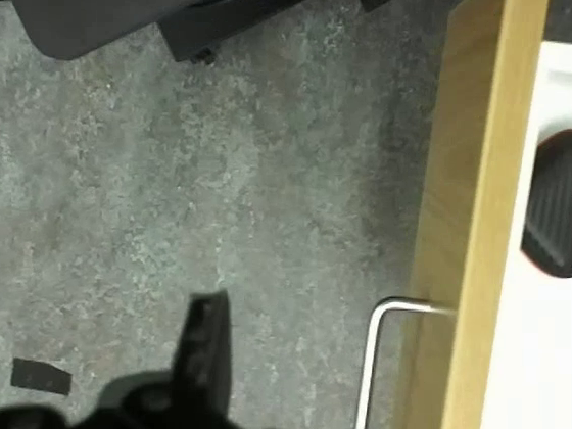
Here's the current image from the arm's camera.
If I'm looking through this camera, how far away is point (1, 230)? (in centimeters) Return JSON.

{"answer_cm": 122.5}

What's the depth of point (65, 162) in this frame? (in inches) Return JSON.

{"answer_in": 47.5}

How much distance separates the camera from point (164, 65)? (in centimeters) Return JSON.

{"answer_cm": 118.0}

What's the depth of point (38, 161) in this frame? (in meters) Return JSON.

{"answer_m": 1.207}

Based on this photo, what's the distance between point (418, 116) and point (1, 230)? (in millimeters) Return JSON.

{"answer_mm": 697}

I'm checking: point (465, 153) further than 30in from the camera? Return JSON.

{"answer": false}

